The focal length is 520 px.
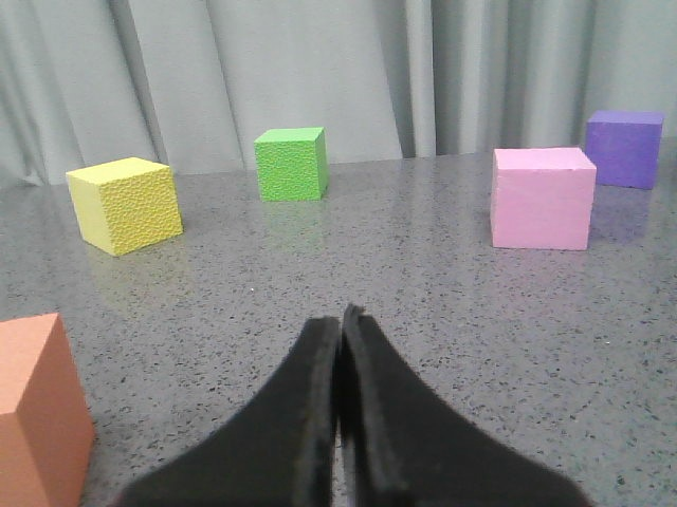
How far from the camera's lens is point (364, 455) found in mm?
76

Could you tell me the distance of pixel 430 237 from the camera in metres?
0.404

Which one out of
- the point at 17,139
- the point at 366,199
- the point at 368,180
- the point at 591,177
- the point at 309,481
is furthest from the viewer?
the point at 17,139

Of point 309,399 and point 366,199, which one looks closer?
point 309,399

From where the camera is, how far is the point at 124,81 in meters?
0.601

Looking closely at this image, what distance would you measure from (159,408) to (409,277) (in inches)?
6.84

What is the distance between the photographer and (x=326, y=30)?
59.4 cm

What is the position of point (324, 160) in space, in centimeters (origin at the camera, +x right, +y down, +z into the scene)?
(-1.6, -7.3, 53.8)

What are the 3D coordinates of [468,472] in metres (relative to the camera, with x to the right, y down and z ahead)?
(0.015, 0.028, 0.060)

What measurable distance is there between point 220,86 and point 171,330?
38.4 centimetres

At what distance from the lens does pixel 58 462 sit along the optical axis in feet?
0.583

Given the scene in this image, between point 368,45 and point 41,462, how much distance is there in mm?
536

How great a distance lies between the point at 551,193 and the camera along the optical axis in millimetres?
355

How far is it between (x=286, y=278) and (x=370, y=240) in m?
0.086

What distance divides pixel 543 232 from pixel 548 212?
0.050ft

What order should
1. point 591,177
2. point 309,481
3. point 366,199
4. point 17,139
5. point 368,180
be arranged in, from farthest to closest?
point 17,139, point 368,180, point 366,199, point 591,177, point 309,481

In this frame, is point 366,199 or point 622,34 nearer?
point 366,199

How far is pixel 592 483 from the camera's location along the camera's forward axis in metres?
0.187

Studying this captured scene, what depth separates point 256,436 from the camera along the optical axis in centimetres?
6.8

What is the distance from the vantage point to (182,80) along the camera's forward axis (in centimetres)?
59.7

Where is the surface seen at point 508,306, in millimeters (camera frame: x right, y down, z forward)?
(98, 45, 303)

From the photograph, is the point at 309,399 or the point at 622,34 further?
the point at 622,34

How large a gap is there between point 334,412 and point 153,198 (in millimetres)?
358
